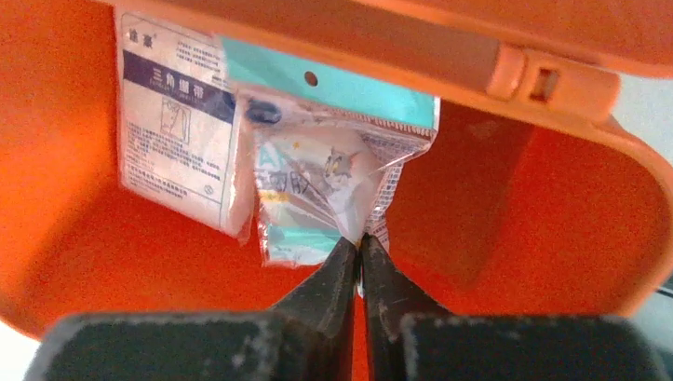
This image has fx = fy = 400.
> What's the as-the-crow-flies distance from pixel (466, 140) to pixel (74, 61) in cm?
18 centimetres
> What's the as-the-crow-flies distance from pixel (610, 77) to pixel (131, 244) in cm?
23 centimetres
> What's the as-the-crow-flies distance from pixel (249, 301) to pixel (63, 283) in cm?
9 centimetres
> Pick the farther one: pixel (74, 61) or pixel (131, 244).
pixel (131, 244)
> For this image, determine the depth of pixel (63, 283). In cm, please.
20 centimetres
